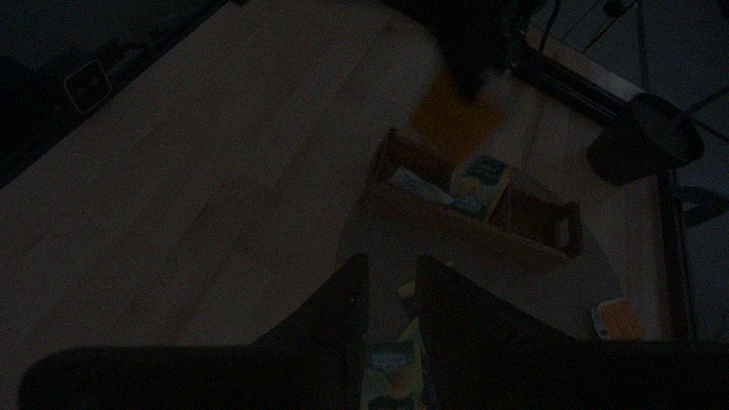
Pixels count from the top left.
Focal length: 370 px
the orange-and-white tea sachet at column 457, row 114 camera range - 0.258 m
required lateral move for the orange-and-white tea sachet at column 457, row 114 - right
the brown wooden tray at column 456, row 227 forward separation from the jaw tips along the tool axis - 0.277 m
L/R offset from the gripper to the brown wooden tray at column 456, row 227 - right by 0.093 m
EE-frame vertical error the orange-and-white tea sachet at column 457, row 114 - up by 0.026 m
